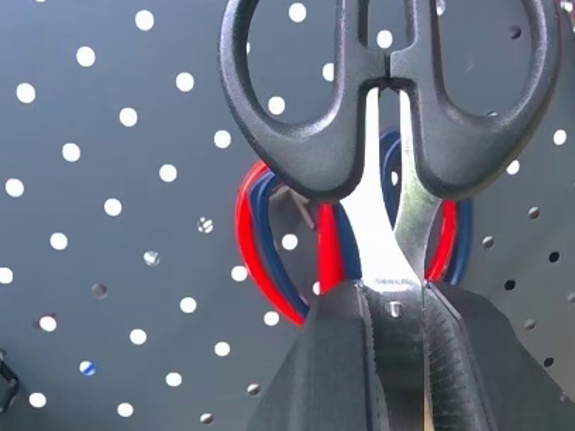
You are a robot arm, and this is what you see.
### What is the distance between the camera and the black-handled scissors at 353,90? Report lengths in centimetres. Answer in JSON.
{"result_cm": 10.1}

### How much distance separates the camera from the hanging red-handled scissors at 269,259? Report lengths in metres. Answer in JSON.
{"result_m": 0.209}

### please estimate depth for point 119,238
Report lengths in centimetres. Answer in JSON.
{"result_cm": 21.9}

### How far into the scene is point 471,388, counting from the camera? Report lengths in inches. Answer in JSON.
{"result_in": 2.6}

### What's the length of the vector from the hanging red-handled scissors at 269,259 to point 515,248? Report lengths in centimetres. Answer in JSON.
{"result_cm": 10.8}

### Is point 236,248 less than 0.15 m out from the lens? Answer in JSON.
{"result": false}

